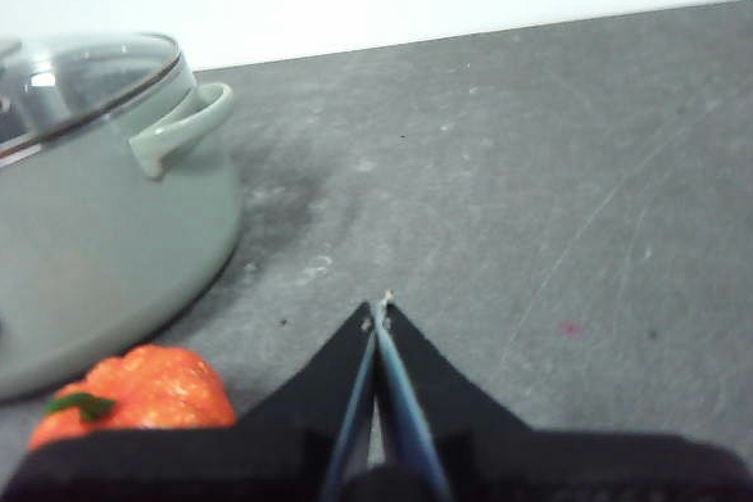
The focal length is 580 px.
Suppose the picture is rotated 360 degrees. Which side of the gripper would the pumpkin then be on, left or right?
Left.
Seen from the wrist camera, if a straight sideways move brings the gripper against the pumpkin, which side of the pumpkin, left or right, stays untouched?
Left.
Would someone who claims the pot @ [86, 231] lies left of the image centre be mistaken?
No.
